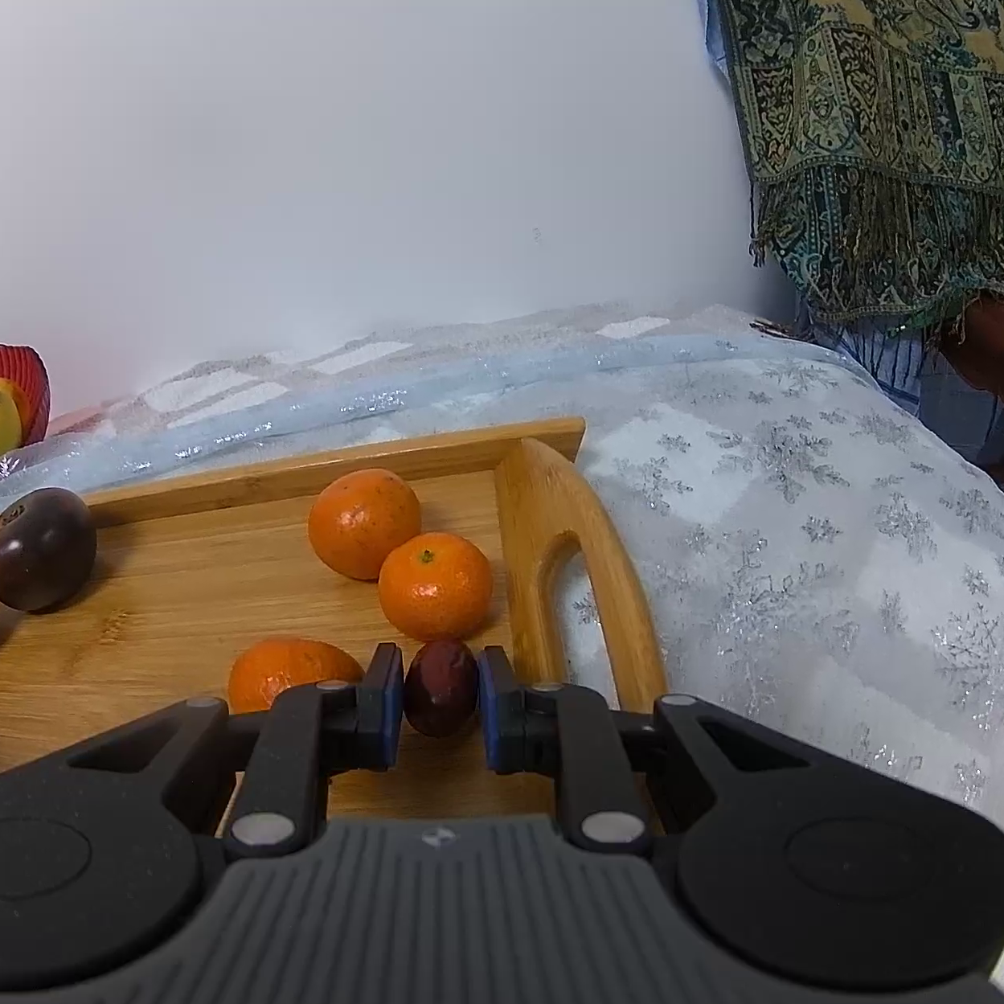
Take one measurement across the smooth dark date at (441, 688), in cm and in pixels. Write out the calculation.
Actual size ≈ 2.3 cm
Edges: (441, 640), (441, 737)
Size in pixels = 737 - 640 = 97 px
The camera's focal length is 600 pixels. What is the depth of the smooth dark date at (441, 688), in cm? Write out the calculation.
Distance = focal length · actual size / size in pixels = 600 · 2.3 / 97 = 14.2 cm
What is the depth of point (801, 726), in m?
0.152
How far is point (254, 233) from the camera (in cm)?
53.5
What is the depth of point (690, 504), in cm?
24.8
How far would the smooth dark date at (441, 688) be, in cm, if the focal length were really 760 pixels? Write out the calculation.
Distance = focal length · actual size / size in pixels = 760 · 2.3 / 97 = 18.0 cm
